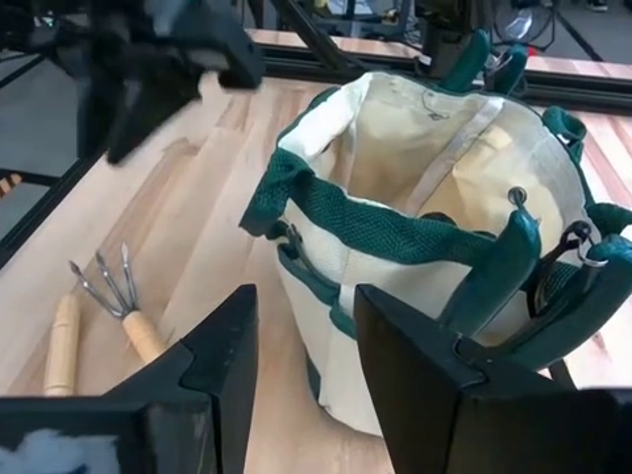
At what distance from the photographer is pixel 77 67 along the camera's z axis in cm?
28.5

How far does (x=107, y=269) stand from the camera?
12.76 inches

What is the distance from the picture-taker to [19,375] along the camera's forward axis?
25.6cm

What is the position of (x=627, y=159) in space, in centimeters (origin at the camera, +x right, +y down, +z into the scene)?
(34.1, -8.5, 50.4)

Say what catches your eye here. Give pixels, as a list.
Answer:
- bag (448,224)

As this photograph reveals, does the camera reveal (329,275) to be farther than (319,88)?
No

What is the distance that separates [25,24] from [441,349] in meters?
0.757

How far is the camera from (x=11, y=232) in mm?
342

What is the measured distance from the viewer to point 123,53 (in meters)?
0.282

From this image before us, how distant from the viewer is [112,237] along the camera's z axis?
0.349 meters

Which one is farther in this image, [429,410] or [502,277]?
[502,277]

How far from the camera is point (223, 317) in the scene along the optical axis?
83 mm

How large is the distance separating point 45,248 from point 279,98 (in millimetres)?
340

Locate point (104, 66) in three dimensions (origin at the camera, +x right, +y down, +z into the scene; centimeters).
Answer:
(-15.2, -12.3, 29.3)

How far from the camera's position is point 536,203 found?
0.776 feet

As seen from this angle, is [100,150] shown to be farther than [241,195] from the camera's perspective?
No

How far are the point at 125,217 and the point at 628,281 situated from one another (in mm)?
351

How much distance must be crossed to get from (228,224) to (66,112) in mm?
2167
